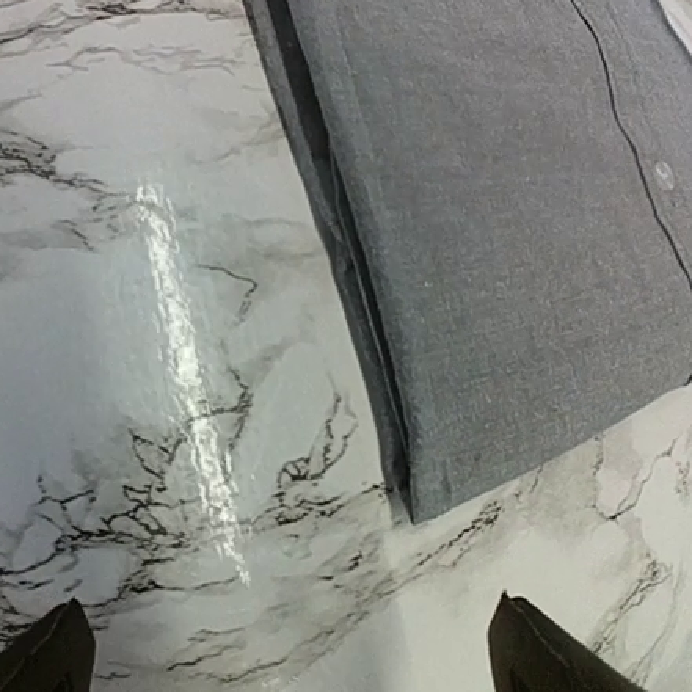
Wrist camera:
[request] Avoiding the pinched grey cloth at (x=535, y=209): gripper up or down in frame?
[reply] down
[request] In the camera image, which side of the pinched grey cloth at (x=535, y=209) is the gripper on: left or right?
[reply] left
[request] Is the button at (x=664, y=174) currently to the right of your hand?
[reply] yep
[request] If the camera-carrying gripper advances 60mm, do the fingertips travel past the point even with the pinched grey cloth at (x=535, y=209)?
[reply] nope
[request] Looking at this image, if the gripper moves 60mm forward, will the fingertips stop short of the button at (x=664, y=174)?
[reply] yep
